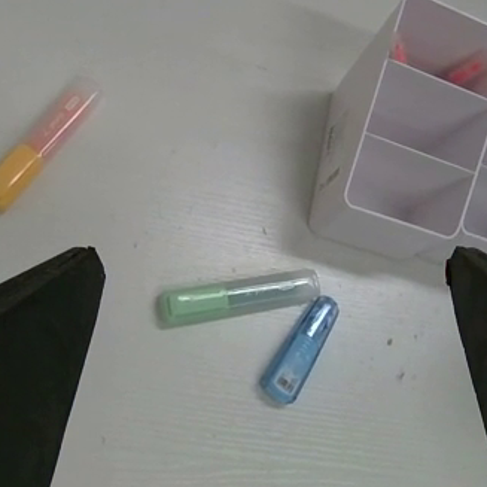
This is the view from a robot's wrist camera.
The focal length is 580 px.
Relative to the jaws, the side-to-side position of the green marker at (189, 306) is seven centimetres left.
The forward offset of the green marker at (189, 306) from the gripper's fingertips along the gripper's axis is eleven centimetres.
